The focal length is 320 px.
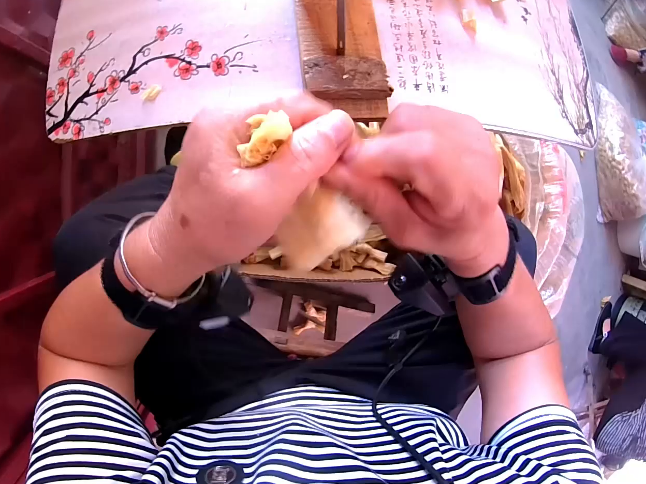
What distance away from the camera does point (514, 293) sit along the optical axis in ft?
0.769

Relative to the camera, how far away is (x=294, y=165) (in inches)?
5.12

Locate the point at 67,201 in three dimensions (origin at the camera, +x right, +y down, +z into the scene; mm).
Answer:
(-341, -54, 323)

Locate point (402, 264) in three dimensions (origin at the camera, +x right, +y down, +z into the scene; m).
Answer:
(0.063, 0.018, 0.248)

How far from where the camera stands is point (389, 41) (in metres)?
0.222

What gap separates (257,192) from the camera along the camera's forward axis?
126mm

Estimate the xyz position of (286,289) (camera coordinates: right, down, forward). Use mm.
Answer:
(-82, 108, 712)

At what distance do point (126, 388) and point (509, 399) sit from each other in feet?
1.200

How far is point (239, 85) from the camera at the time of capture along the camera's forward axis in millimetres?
212

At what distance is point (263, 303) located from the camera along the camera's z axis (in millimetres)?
719

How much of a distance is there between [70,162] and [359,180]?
40.2 centimetres

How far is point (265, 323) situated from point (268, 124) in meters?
0.645

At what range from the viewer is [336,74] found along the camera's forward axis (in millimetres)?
190

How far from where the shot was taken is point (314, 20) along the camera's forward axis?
0.624ft

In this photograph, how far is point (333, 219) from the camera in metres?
0.154
